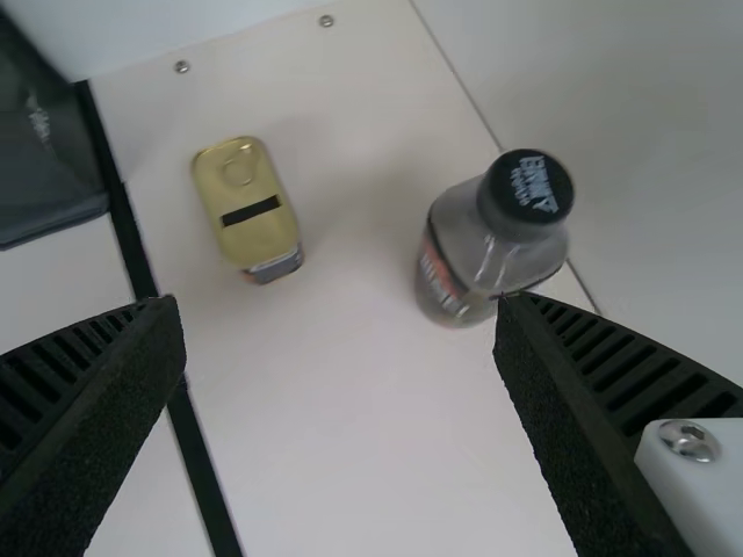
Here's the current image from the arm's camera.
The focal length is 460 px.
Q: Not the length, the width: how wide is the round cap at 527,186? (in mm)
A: 37mm
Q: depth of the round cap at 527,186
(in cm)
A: 18.7cm
